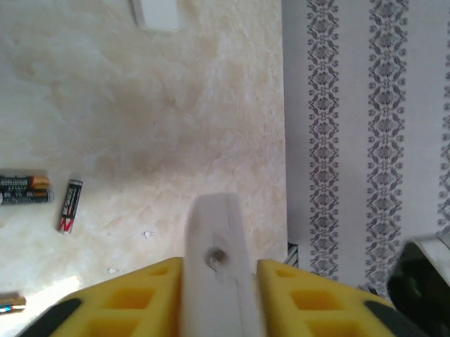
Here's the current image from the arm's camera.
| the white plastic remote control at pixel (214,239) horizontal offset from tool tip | Left: 0.2 centimeters |
